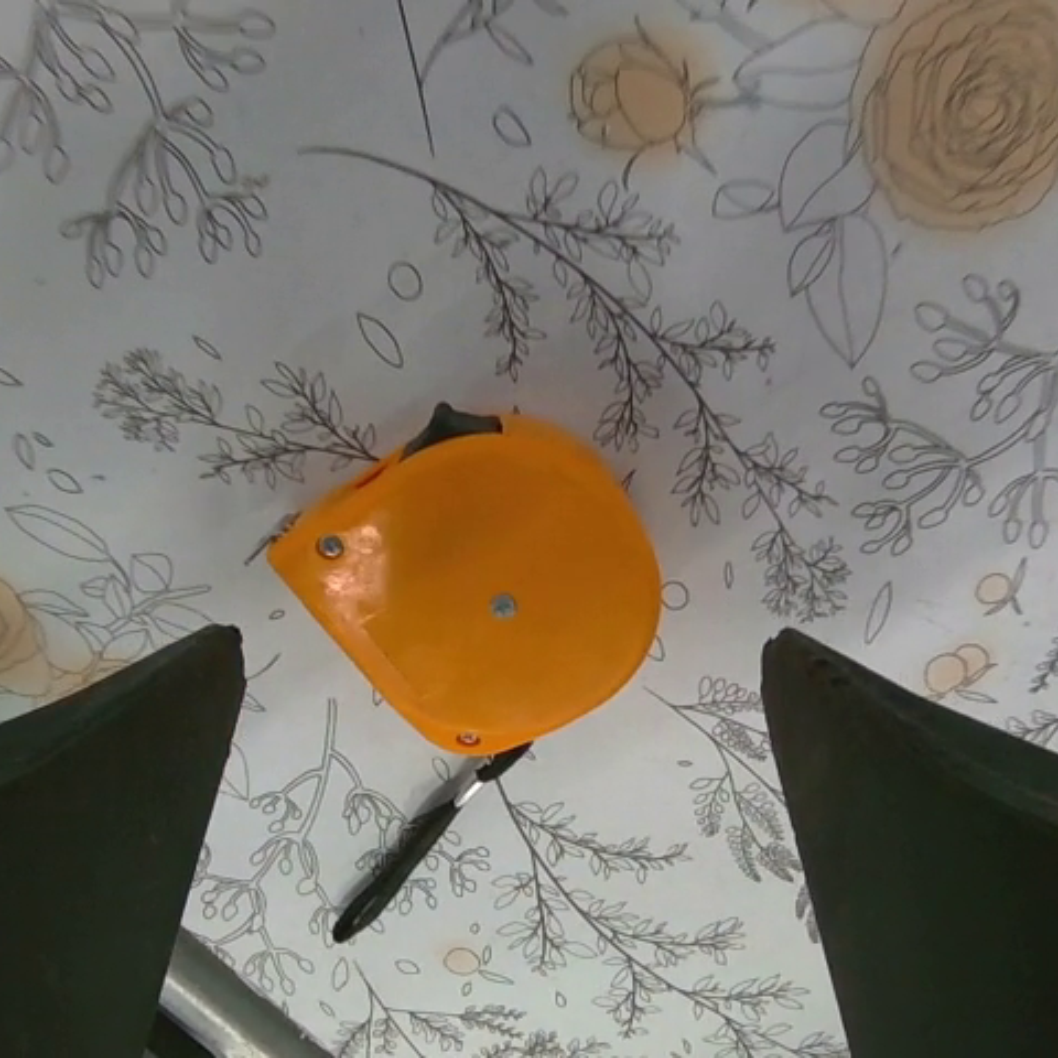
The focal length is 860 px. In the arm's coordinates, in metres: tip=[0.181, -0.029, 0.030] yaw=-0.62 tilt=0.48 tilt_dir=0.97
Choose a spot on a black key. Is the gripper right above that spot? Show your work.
Black key: at (426, 829)
Where the gripper would land: (497, 643)
Gap right in the picture ≈ -0.017 m
Gap up in the picture ≈ -0.057 m
Picture right, in the arm's axes = (cos(yaw), sin(yaw)) = (cos(-0.62), sin(-0.62)) = (0.814, -0.581)
Picture up, in the arm's axes = (-sin(yaw), cos(yaw)) = (0.581, 0.814)
Move = gap right × picture right + gap up × picture up = -0.017 × (0.814, -0.581) + (-0.057) × (0.581, 0.814) = (-0.047, -0.037) m
New position = tip + move = (0.181, -0.029) + (-0.047, -0.037) = (0.134, -0.066) m
Distance to move = √((-0.047)² + (-0.037)²) = 0.060 m
Lined up (within 0.02 m)? 0.060 ≥ 0.02, so no
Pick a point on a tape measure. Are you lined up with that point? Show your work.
Tape measure: at (492, 560)
Where the gripper would land: (497, 643)
Gap right in the picture ≈ 0.000 m
Gap up in the picture ≈ 0.016 m
Picture right, in the arm's axes = (cos(yaw), sin(yaw)) = (cos(-0.62), sin(-0.62)) = (0.814, -0.581)
Picture up, in the arm's axes = (-sin(yaw), cos(yaw)) = (0.581, 0.814)
Move = gap right × picture right + gap up × picture up = 0.000 × (0.814, -0.581) + 0.016 × (0.581, 0.814) = (0.009, 0.013) m
New position = tip + move = (0.181, -0.029) + (0.009, 0.013) = (0.190, -0.016) m
Distance to move = √(0.009² + 0.013²) = 0.016 m
Lined up (within 0.02 m)? 0.016 < 0.02, so yes
